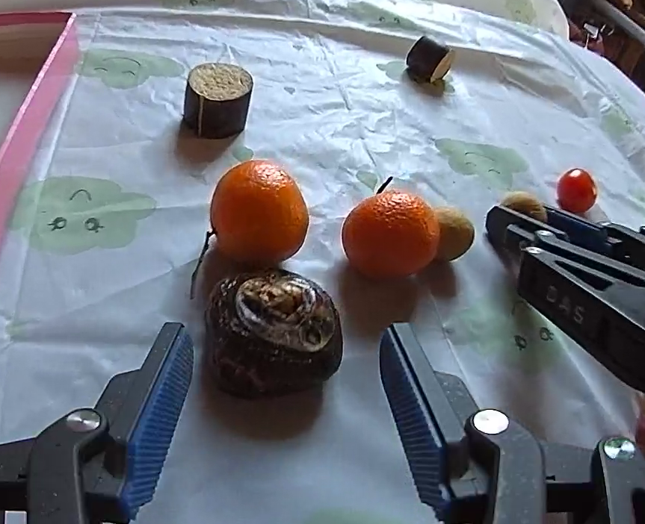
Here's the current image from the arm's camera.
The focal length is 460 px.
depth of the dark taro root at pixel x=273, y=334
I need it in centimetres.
13.9
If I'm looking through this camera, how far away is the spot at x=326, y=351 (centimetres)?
14.5
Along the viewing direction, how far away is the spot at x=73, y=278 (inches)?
6.0
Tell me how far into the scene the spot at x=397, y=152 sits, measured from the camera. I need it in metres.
0.258
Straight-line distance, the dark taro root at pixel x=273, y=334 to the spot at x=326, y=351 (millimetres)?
18
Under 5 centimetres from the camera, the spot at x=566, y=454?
No
